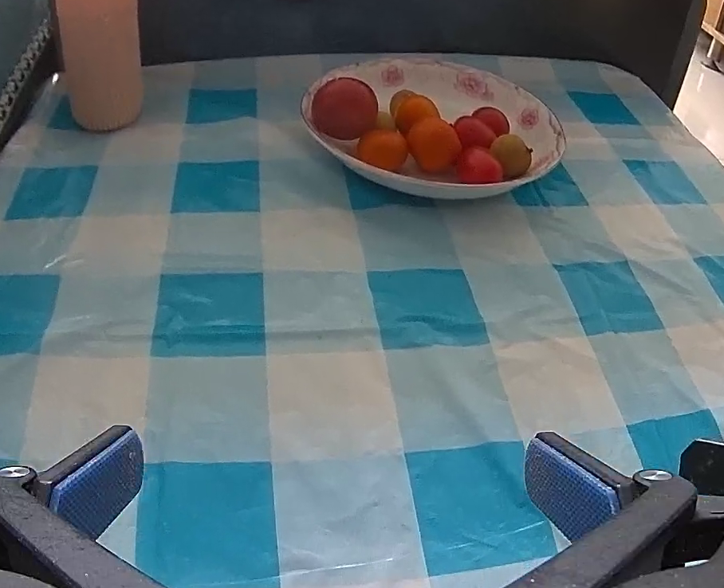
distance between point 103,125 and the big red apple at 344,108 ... 183 mm
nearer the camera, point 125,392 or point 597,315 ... point 125,392
